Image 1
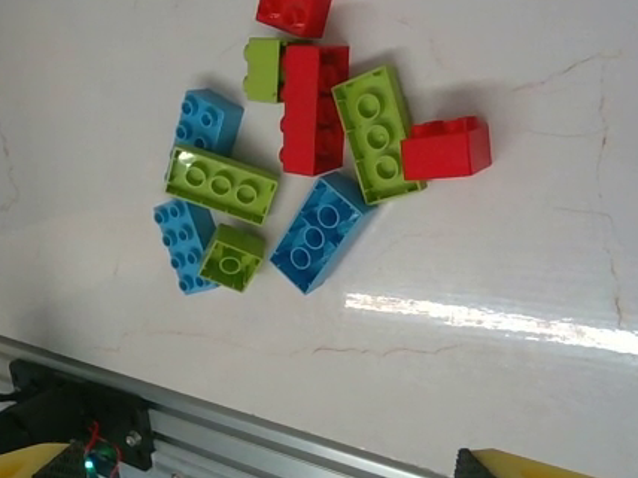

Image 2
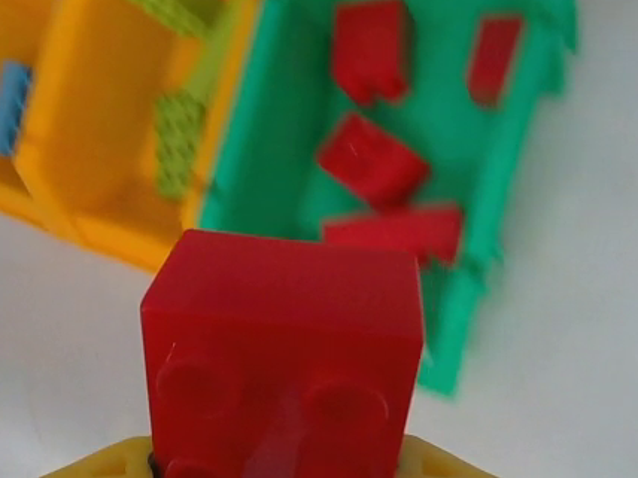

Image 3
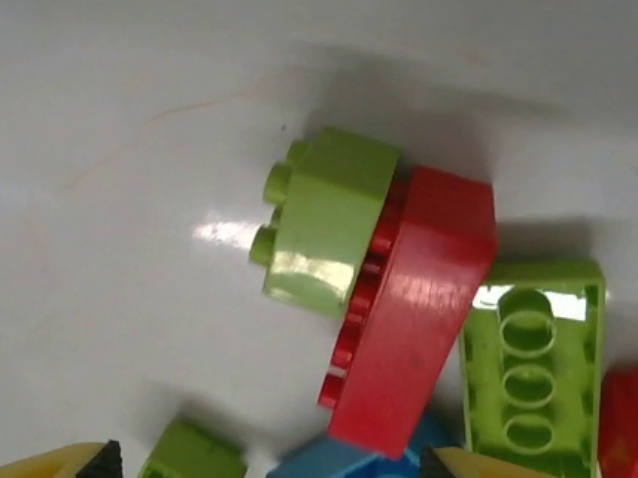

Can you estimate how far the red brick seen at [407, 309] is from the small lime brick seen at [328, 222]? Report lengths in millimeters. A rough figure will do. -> 25mm
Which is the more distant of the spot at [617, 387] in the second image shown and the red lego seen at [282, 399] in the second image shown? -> the spot at [617, 387] in the second image shown
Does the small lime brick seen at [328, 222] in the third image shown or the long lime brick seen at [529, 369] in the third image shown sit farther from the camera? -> the long lime brick
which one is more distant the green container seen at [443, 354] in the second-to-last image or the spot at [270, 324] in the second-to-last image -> the green container seen at [443, 354] in the second-to-last image
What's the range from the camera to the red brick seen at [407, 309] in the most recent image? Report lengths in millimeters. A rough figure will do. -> 125mm
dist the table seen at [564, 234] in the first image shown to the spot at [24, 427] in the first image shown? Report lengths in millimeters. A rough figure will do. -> 434mm
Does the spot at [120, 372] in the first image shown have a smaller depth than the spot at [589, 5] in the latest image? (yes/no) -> no
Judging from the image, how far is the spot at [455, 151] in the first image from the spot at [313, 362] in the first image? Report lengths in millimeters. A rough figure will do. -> 175mm
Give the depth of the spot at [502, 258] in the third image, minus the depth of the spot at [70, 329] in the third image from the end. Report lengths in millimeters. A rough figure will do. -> -364mm
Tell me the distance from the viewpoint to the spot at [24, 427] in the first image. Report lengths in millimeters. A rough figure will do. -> 463mm
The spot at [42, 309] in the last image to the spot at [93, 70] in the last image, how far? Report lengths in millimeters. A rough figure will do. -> 89mm
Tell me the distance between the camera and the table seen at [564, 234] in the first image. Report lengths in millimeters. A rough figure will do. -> 281mm
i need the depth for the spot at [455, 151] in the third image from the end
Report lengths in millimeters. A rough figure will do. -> 264mm
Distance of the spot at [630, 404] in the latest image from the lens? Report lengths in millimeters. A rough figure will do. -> 144mm
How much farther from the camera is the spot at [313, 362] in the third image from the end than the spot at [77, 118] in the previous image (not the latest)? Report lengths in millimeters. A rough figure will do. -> 59mm
